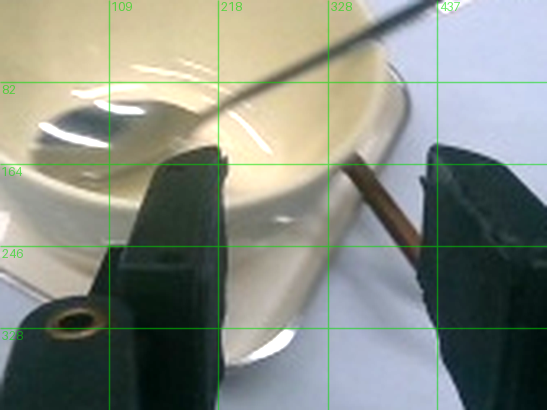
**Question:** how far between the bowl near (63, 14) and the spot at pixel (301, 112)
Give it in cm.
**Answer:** 8.2

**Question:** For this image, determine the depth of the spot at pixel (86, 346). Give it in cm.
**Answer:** 6.5

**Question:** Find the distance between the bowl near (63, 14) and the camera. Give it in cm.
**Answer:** 22.1

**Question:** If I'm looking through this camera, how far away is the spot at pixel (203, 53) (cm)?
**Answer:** 23.9

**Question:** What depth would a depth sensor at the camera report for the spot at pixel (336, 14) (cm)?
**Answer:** 21.0

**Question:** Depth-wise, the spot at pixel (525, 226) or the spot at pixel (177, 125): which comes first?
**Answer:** spot at pixel (525, 226)

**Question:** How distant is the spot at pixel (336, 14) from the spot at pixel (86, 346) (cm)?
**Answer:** 16.5

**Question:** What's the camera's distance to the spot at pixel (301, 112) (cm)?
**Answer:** 22.1

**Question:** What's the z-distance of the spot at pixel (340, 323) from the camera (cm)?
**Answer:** 22.0

